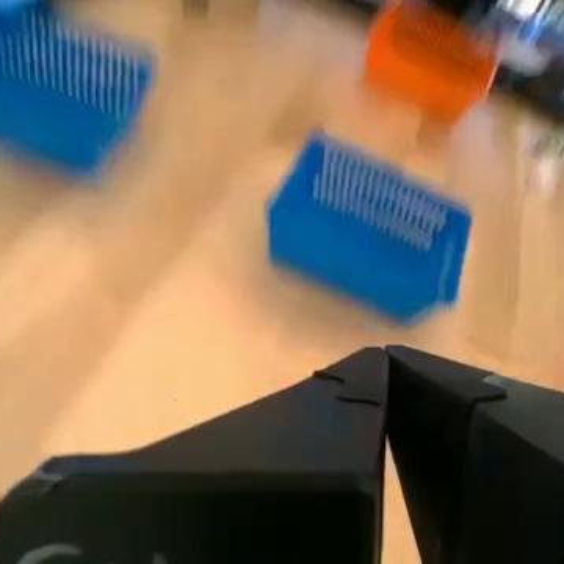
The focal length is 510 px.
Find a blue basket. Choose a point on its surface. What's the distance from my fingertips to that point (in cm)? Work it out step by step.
Where the fingertips would meet: pixel (378, 375), depth ~ 11.0 cm
Blue basket: pixel (367, 232), depth ~ 44.3 cm
Forward = object depth - fingertip depth = 44.3 - 11.0 = 33.3 cm
Right of the fingertips ~ 2.1 cm
Down from the fingertips ~ -6.6 cm
Total distance = sqrt(forward**2 + right**2 + down**2) = sqrt(33.3**2 + 2.1**2 + (-6.6)**2) = 34.0 cm
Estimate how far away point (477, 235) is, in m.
0.523
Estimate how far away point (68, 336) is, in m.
0.329
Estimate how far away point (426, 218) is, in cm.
42.9
